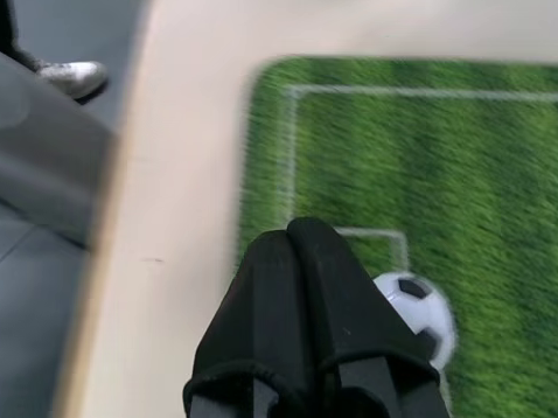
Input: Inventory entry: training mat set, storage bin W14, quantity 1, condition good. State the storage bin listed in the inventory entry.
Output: The storage bin listed is W14.
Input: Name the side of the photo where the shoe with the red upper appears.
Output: The shoe is at the upper left, but it looks silvery grey rather than red.
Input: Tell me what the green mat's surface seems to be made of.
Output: It seems to be made of artificial grass, or a material printed to look like it.
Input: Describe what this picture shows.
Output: A dark gripper points over a pale tabletop with a green mat marked with white lines and a ball partly hidden behind the gripper, while a shoe is visible on the floor at the upper left.
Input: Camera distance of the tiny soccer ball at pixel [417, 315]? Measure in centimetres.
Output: 9.6
